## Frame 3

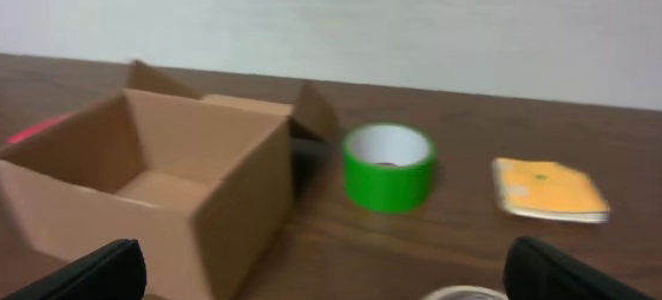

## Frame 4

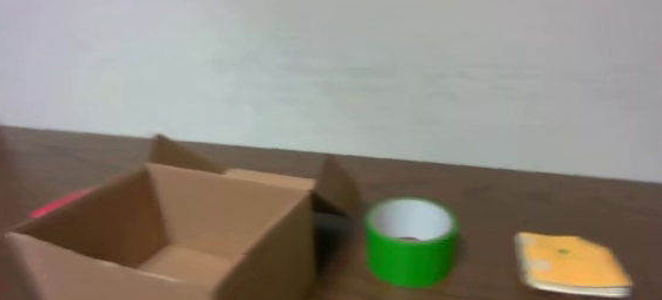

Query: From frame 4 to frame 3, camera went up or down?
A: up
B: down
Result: B
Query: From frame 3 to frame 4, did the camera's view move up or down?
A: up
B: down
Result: A
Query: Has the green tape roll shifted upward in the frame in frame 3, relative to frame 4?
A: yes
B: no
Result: A
